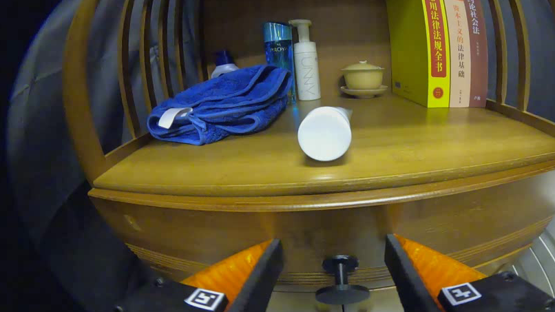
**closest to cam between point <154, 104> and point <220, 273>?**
point <220, 273>

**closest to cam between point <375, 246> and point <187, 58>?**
point <375, 246>

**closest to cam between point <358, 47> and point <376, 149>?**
point <376, 149>

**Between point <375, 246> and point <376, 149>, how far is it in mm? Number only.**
88

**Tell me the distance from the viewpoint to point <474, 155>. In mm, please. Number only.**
125

